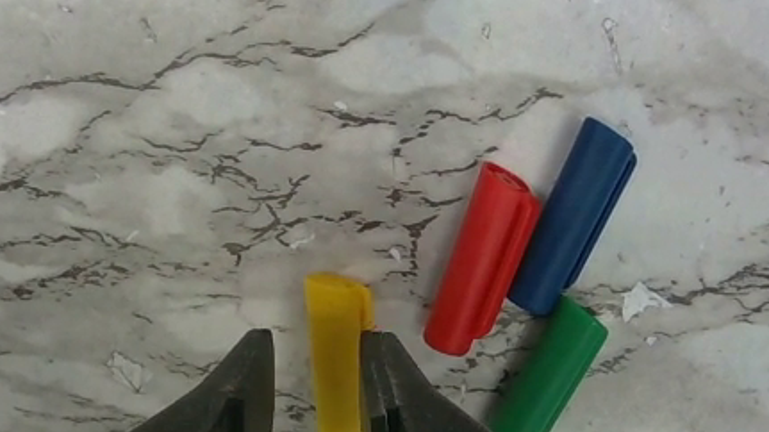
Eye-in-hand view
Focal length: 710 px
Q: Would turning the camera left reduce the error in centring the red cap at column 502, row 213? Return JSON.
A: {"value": "no"}
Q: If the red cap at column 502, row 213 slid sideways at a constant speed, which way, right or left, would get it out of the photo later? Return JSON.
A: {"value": "left"}
